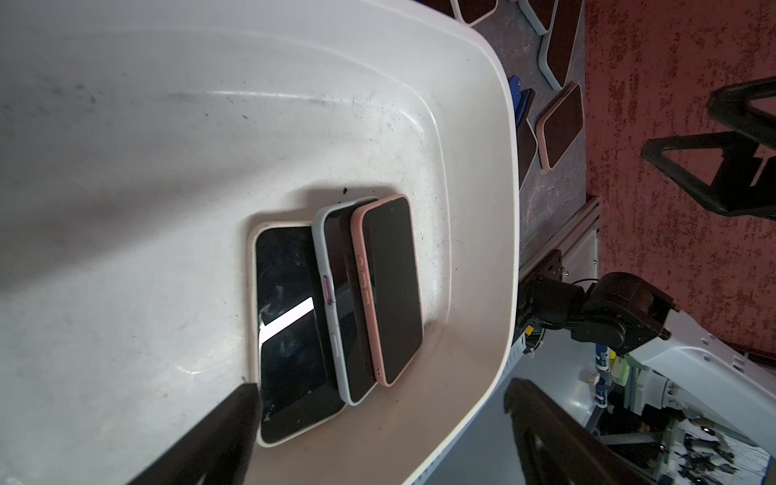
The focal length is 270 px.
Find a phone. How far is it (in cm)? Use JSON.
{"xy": [381, 221], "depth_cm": 21.5}
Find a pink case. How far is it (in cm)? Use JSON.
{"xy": [357, 219], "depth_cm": 19.7}
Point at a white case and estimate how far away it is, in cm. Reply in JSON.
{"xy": [319, 239], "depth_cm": 18.2}
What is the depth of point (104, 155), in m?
0.136
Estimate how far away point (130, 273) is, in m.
0.148
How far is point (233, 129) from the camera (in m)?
0.168
